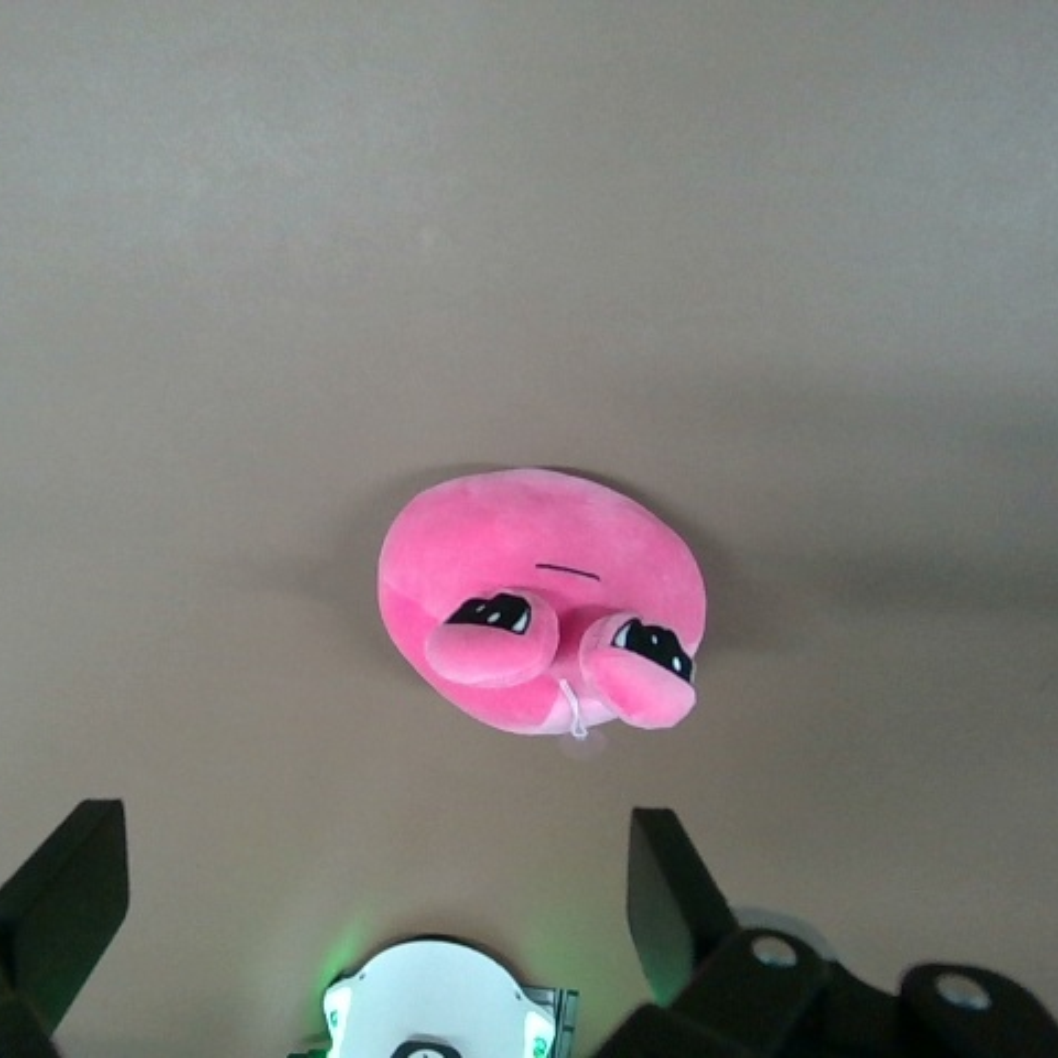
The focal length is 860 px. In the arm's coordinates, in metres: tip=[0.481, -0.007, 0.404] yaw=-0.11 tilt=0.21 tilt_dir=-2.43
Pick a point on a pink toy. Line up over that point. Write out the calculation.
Pink toy: pixel (536, 594)
Going straight down, the gripper lands at: (492, 522)
Gap right in the image ≈ 0.024 m
Gap up in the image ≈ -0.030 m
Image right, in the arm's axes = (cos(yaw), sin(yaw)) = (cos(-0.11), sin(-0.11)) = (0.994, -0.110)
Image up, in the arm's axes = (-sin(yaw), cos(yaw)) = (0.110, 0.994)
Move = gap right × image right + gap up × image up = 0.024 × (0.994, -0.110) + (-0.030) × (0.110, 0.994) = (0.021, -0.032) m
Target = tip + move = (0.481, -0.007) + (0.021, -0.032) = (0.502, -0.039) m
Distance to move = √(0.021² + (-0.032)²) = 0.038 m
Lined up to begin with (within 0.02 m)? 0.038 ≥ 0.02, so no
